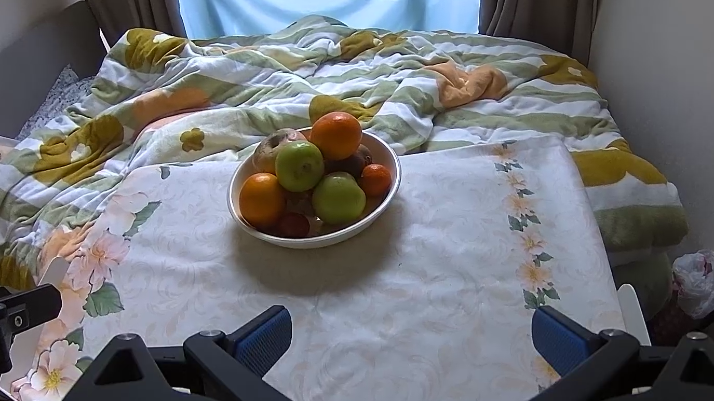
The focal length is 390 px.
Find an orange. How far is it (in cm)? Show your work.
Position in the image: (337, 136)
Opposite edges: (319, 150), (356, 120)
Size in pixels = sqrt((356 - 319)^2 + (150 - 120)^2) = 48 px
Actual size ≈ 4.9 cm
Depth = focal length * actual size / size in pixels = 390 * 4.9 / 48 = 39.8 cm
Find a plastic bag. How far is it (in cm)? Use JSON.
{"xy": [700, 281], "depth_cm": 64.1}
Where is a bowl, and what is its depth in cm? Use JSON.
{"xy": [321, 239], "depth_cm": 35.2}
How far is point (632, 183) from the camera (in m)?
0.583
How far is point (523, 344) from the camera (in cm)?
31.5
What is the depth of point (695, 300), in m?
0.634
